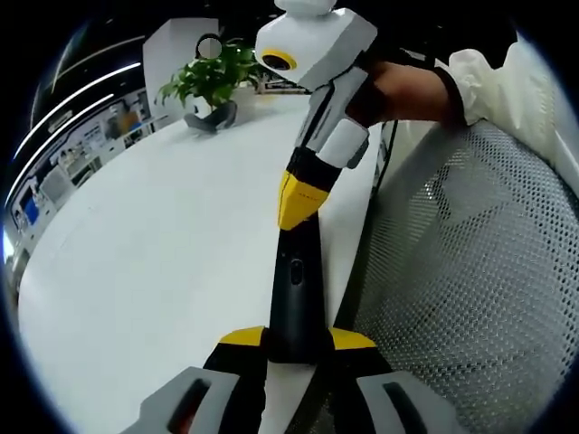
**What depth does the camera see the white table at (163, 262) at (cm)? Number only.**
16.9

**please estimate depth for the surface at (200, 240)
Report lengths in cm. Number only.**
19.2

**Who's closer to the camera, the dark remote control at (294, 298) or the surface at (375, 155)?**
dark remote control at (294, 298)

